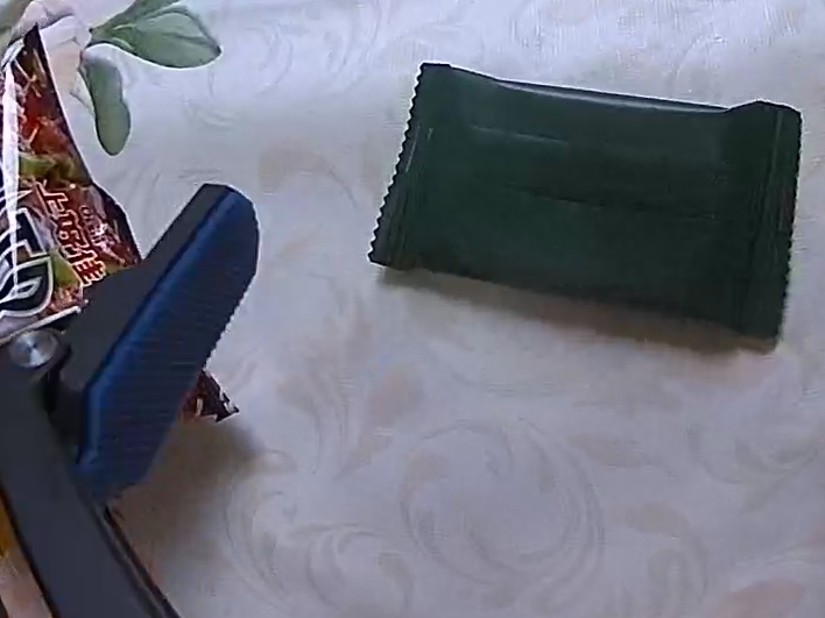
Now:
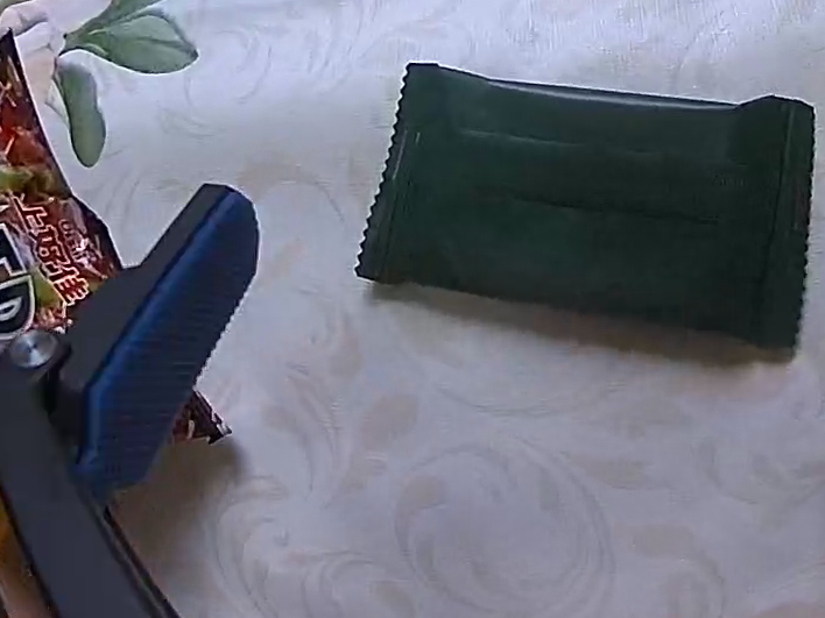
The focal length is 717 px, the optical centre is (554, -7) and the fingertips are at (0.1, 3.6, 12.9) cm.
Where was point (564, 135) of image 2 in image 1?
[567, 134]
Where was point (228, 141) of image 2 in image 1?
[250, 133]
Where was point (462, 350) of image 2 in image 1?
[469, 334]
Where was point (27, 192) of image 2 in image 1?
[49, 179]
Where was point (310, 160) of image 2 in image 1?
[327, 151]
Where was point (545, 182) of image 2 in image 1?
[550, 178]
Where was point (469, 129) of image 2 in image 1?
[478, 126]
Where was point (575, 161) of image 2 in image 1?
[578, 159]
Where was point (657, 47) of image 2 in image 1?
[656, 53]
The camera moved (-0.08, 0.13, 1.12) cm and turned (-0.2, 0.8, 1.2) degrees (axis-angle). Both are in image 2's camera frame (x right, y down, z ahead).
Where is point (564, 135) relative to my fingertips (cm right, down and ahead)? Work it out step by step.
Match in image 1: (567, 134)
Lens distortion: small
Without the rotation = (567, 134) rotated by (0.2, -0.8, -1.2) degrees = (560, 131)
Parallax in x = 560 - 564 = -4 px, too small to triangulate
Estimated depth ≈ 15.1 cm
Right of the camera = (x - centre x) · depth / focal length = (564 - 554) · 15.1 / 717 = 0.2 cm
Down from the camera = (y - centre y) · depth / focal length = (135 - (-7)) · 15.1 / 717 = 3.0 cm
Offset = (right, down, depth) - fingertips = (0.2, 3.0, 15.1) - (0.1, 3.6, 12.9) = (0.1, -0.6, 2.2) cm
Would closing now pinch that exact spot? no
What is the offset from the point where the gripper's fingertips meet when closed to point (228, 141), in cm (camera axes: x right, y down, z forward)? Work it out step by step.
Match in image 1: (250, 133)
Lens distortion: too large to triangulate
Estimated depth ≈ 17.1 cm
Right of the camera ≈ -8.5 cm
Down from the camera ≈ 3.9 cm
Offset = (right, down, depth) - fingertips = (-8.5, 3.9, 17.1) - (0.1, 3.6, 12.9) = (-8.6, 0.3, 4.2) cm
Would closing now pinch that exact spot? no
